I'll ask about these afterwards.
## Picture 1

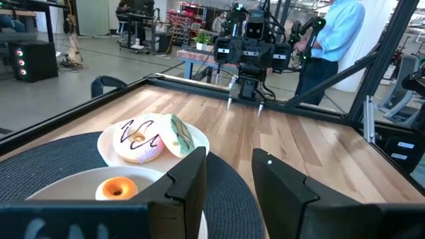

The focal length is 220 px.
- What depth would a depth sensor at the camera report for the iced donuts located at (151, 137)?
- around 0.36 m
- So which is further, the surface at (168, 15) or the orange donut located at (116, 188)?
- the surface at (168, 15)
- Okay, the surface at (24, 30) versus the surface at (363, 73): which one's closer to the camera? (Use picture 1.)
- the surface at (363, 73)
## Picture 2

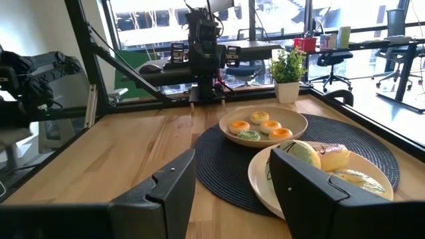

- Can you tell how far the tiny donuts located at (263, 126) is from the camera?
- around 0.50 m
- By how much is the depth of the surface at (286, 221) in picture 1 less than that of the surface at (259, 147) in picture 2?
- 0.38 m
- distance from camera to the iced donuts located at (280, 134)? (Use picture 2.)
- around 0.45 m
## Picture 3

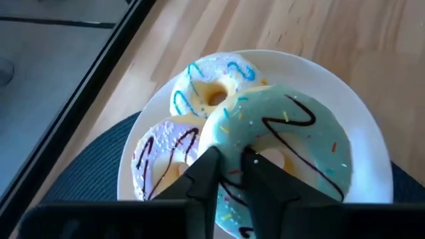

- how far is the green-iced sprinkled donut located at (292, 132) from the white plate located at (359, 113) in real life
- around 0.07 m
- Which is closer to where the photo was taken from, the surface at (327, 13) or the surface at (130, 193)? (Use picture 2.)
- the surface at (130, 193)
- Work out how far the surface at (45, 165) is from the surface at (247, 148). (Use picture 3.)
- around 0.26 m
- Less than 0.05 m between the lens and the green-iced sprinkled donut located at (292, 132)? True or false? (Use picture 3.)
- false
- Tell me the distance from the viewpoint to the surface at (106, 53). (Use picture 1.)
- around 4.80 m
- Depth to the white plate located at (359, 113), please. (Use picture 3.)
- around 0.14 m
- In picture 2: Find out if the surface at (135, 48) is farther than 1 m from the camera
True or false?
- true
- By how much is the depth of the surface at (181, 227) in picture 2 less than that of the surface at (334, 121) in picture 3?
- 0.03 m
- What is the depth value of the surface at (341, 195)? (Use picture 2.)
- around 0.06 m
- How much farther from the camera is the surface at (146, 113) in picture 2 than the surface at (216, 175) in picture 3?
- 0.64 m
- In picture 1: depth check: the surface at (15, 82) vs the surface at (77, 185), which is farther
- the surface at (15, 82)
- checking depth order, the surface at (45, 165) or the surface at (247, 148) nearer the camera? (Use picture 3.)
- the surface at (247, 148)
